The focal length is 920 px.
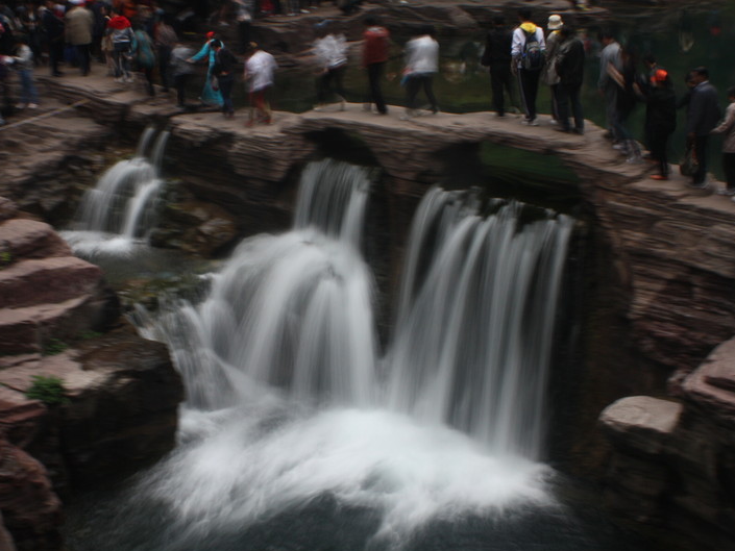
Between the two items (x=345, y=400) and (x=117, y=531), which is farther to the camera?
(x=345, y=400)

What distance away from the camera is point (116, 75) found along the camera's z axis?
19078mm

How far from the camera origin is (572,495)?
10.8 m

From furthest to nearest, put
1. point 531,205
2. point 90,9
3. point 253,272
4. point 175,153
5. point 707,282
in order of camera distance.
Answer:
point 90,9, point 175,153, point 253,272, point 531,205, point 707,282

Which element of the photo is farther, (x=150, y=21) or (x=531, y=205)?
(x=150, y=21)

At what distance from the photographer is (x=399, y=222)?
1359 centimetres

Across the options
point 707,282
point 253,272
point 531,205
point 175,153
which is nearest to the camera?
point 707,282

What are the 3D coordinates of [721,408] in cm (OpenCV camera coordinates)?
(323, 122, 841)

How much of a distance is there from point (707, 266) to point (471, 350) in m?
3.30

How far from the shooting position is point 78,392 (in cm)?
1057

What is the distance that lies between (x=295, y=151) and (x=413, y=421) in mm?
4827

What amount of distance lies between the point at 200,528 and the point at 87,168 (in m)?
8.87

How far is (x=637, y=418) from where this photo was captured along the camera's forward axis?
954 cm

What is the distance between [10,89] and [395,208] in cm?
929

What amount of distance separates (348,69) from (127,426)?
1254 centimetres

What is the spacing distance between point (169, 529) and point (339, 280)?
4741 millimetres

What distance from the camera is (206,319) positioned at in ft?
43.8

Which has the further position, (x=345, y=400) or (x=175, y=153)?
(x=175, y=153)

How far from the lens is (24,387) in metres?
10.4

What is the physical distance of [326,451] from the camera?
1178 centimetres

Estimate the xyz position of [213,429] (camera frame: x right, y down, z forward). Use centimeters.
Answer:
(-203, 203, 1217)

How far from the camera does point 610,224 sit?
35.7 feet

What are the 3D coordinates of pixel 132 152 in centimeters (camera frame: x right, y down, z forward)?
(-440, -231, 1735)
